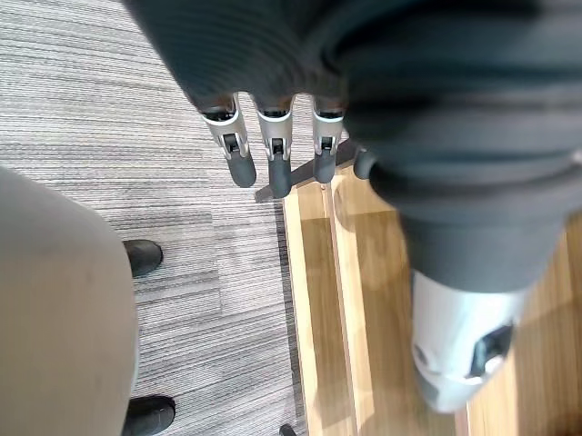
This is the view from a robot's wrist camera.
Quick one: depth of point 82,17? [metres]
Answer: ~0.477 m
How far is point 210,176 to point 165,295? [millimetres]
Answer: ~246 mm
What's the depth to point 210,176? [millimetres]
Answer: ~557 mm
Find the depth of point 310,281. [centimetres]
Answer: ~53.8 cm
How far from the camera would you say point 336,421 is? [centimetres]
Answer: ~54.2 cm
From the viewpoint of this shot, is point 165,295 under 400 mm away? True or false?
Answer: false
